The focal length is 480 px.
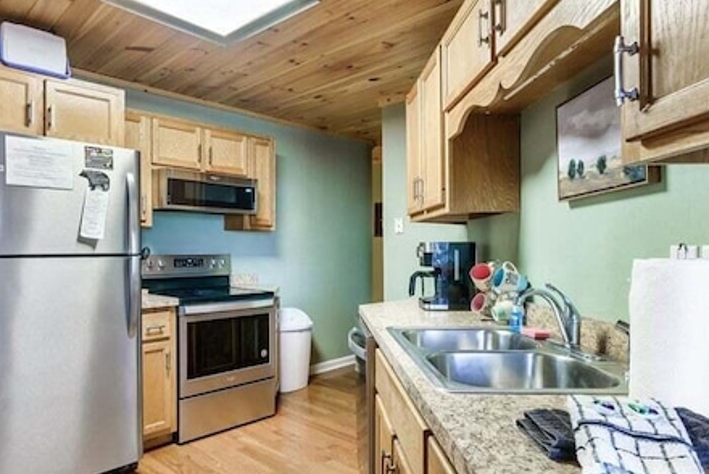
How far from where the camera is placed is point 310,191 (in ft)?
14.2

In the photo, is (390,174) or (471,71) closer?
(471,71)

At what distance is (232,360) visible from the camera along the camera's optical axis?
2.94m

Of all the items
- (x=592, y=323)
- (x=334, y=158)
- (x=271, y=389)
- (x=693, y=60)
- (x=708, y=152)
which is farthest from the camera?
(x=334, y=158)

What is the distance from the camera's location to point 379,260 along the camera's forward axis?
5.04 meters

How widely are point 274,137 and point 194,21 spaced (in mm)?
1882

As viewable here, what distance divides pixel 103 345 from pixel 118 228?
55cm

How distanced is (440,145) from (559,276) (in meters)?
0.68

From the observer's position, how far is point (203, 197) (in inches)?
122

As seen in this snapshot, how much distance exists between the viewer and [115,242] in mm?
2119

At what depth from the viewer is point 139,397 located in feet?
7.36

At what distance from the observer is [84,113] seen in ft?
7.51

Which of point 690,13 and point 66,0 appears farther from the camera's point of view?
point 66,0

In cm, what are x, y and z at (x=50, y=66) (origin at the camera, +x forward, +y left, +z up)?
(217, 147, 82)

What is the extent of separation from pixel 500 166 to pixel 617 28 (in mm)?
929

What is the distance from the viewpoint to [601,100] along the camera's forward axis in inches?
57.5

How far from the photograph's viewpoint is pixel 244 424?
9.75 ft

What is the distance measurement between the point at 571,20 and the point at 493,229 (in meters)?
1.46

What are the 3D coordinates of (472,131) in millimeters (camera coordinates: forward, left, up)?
(2023, -476, 433)

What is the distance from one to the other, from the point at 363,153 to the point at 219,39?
2700mm

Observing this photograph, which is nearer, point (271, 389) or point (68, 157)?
point (68, 157)

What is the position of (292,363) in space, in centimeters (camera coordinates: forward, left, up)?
(371, 50, -100)

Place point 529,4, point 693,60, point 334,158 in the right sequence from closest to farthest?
1. point 693,60
2. point 529,4
3. point 334,158
